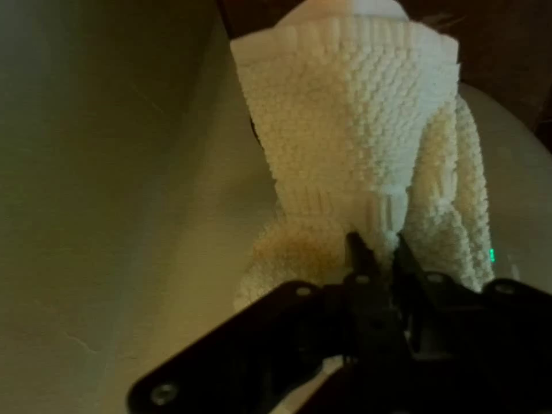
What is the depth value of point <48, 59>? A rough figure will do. ~15 in
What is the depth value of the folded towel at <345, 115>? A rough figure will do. ~6 in
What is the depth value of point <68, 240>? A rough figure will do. ~16 in
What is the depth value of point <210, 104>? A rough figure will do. ~24 in
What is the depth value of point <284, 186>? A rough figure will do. ~7 in
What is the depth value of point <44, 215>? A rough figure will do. ~15 in
